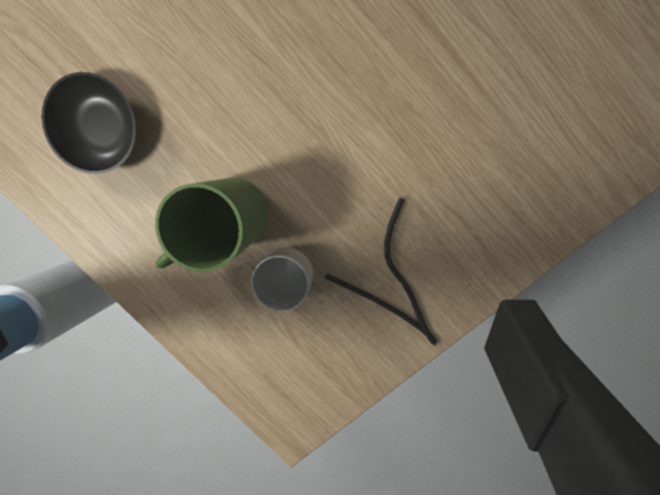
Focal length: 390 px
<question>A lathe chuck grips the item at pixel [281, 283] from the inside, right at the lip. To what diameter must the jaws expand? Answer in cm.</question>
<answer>~6 cm.</answer>
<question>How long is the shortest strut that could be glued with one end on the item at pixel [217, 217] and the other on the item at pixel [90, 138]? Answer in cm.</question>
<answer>~8 cm.</answer>
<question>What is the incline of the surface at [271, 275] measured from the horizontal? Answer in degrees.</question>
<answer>~0°.</answer>
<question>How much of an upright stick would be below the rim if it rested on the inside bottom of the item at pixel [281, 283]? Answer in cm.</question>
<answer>~4 cm.</answer>
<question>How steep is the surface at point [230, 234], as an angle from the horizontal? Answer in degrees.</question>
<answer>~0°.</answer>
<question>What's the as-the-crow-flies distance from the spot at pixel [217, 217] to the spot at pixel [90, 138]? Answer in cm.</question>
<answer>~16 cm.</answer>
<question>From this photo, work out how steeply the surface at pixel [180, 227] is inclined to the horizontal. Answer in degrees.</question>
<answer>~90°.</answer>
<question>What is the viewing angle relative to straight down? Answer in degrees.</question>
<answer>~13°.</answer>
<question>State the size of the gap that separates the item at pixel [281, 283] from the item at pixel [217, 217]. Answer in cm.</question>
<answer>~2 cm.</answer>
